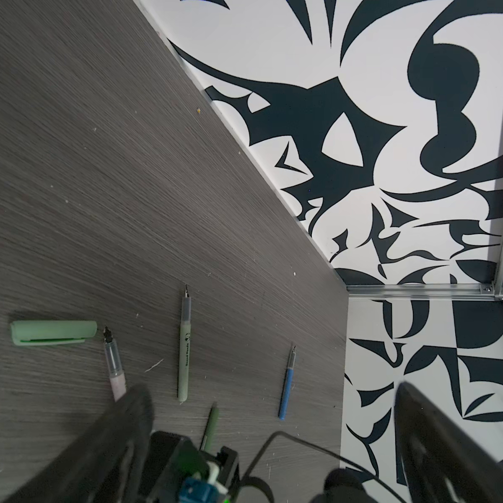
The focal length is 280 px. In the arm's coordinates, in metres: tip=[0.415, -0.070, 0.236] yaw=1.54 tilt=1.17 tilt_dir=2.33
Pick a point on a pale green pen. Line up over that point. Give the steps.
Pale green pen: at (185, 332)
Where the gripper would land: (4, 359)
Gap right in the picture ≈ 0.159 m
Gap up in the picture ≈ 0.011 m
Picture right, in the arm's axes = (cos(yaw), sin(yaw)) = (cos(1.54), sin(1.54)) = (0.031, 1.000)
Picture up, in the arm's axes = (-sin(yaw), cos(yaw)) = (-1.000, 0.031)
Move = gap right · picture right + gap up · picture up = 0.159 · (0.031, 1.000) + 0.011 · (-1.000, 0.031) = (-0.006, 0.159) m
New position = tip + move = (0.415, -0.070) + (-0.006, 0.159) = (0.409, 0.089) m
Distance to move = √((-0.006)² + 0.159²) = 0.159 m
Lined up already (within 0.02 m)? 0.159 ≥ 0.02, so no
